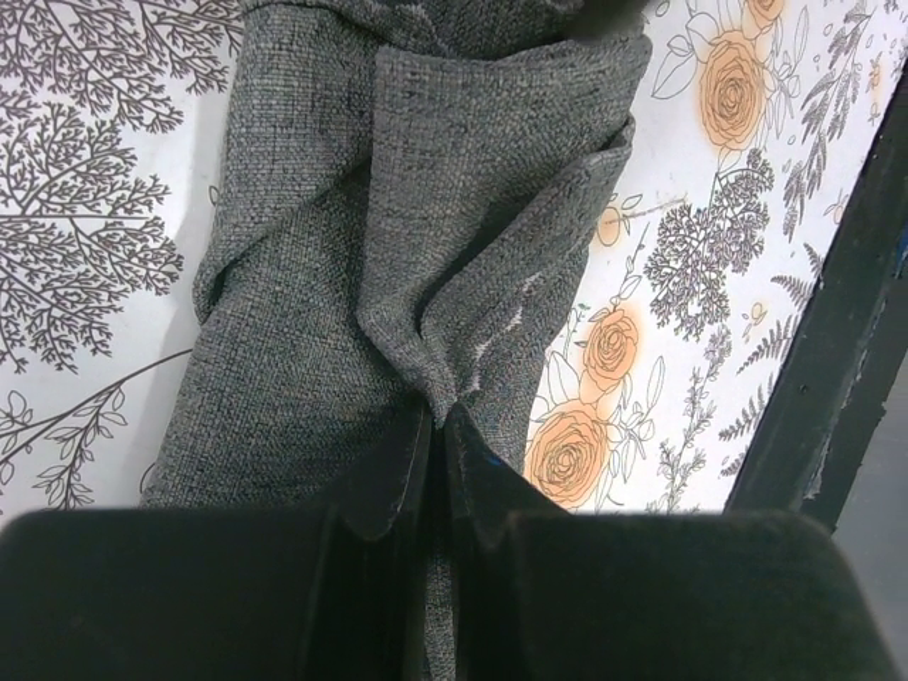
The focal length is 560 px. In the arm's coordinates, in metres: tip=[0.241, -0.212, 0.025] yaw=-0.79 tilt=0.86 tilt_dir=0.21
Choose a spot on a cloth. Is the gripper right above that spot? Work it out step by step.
Cloth: at (417, 185)
Spot straight below the gripper: (420, 404)
Gap right in the picture: about -0.017 m
Gap up in the picture: about 0.056 m
Picture right, in the arm's axes = (cos(yaw), sin(yaw)) = (cos(-0.79), sin(-0.79)) = (0.704, -0.710)
Picture up, in the arm's axes = (-sin(yaw), cos(yaw)) = (0.710, 0.704)
Move = gap right * picture right + gap up * picture up = -0.017 * (0.704, -0.710) + 0.056 * (0.710, 0.704) = (0.028, 0.051) m
New position = tip + move = (0.241, -0.212) + (0.028, 0.051) = (0.269, -0.161) m
Length of the move = sqrt(0.028^2 + 0.051^2) = 0.058 m
Lined up (within 0.02 m)? 0.058 >= 0.02, so no
